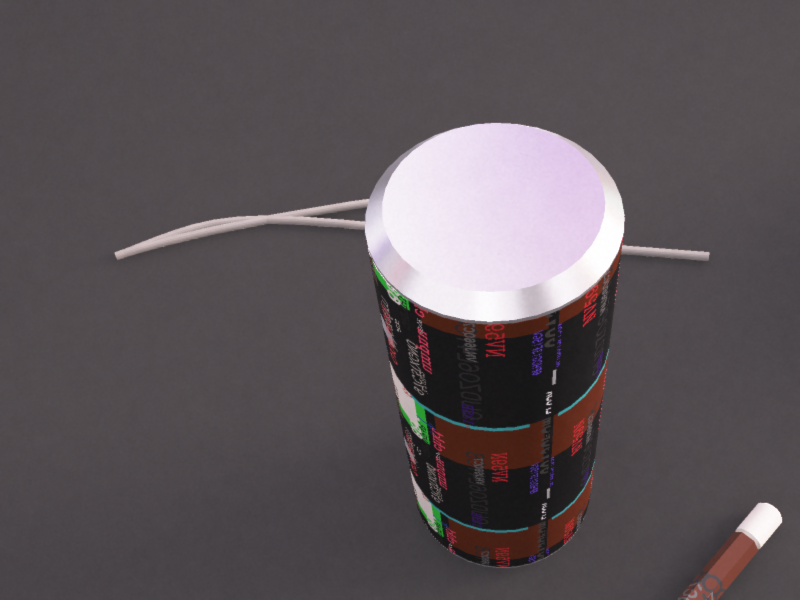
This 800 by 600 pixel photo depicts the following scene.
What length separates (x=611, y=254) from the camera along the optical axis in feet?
0.665

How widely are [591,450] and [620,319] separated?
91mm

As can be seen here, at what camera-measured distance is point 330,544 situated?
31.2cm

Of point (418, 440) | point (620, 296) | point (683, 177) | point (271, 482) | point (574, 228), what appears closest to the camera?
point (574, 228)

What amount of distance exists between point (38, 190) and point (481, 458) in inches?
9.74

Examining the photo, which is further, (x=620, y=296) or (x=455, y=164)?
(x=620, y=296)

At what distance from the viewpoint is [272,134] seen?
0.417 metres

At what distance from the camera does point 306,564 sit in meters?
0.309

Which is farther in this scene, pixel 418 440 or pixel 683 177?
pixel 683 177

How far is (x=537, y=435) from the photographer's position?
236 mm

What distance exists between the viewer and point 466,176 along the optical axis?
0.701 feet

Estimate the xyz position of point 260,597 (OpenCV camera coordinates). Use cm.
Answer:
(-4.1, 8.8, 30.4)

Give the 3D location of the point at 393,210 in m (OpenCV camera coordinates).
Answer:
(-0.001, -0.018, 0.210)

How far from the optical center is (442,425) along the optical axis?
0.238 metres

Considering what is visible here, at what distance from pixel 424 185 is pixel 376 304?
0.152 m

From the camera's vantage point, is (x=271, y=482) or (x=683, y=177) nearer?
(x=271, y=482)

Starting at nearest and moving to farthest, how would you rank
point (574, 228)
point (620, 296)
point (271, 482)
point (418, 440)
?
1. point (574, 228)
2. point (418, 440)
3. point (271, 482)
4. point (620, 296)

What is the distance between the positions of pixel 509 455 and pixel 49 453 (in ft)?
0.566

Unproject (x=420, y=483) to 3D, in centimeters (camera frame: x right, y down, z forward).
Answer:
(0.6, 5.0, 28.1)

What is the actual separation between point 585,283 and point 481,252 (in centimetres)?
2.1

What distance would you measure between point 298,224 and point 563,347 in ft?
0.636

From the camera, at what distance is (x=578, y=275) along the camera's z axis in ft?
0.651

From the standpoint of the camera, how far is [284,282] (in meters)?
0.372
